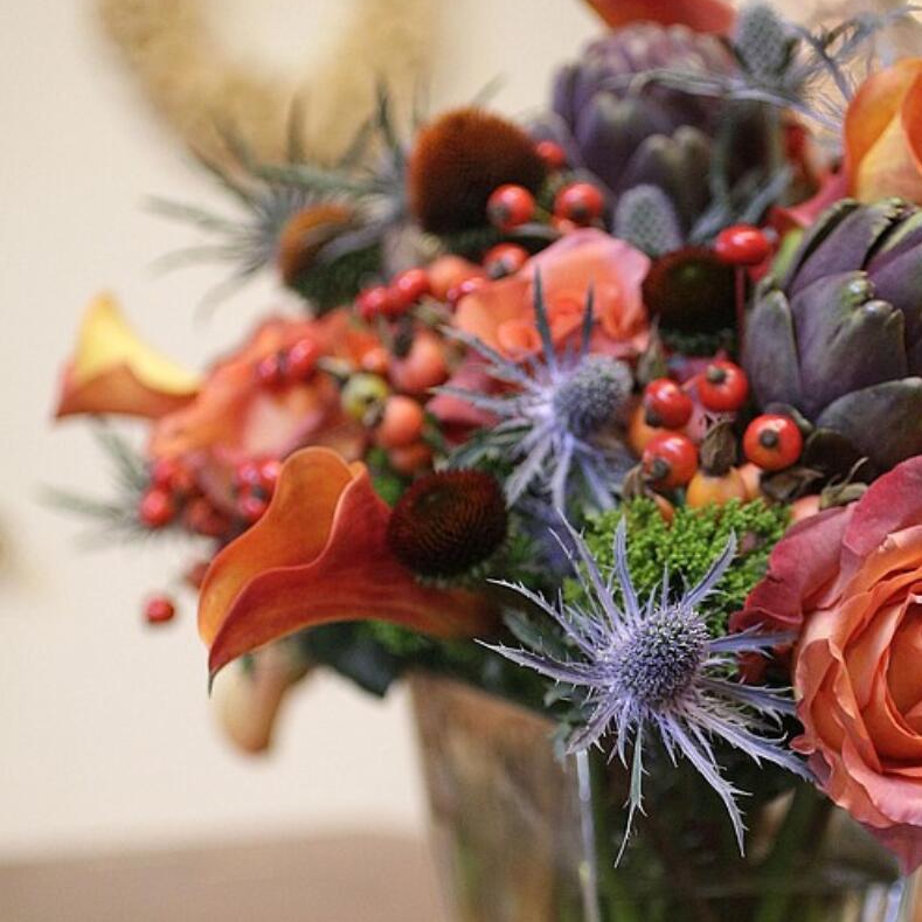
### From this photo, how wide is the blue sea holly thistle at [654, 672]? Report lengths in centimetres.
7.9

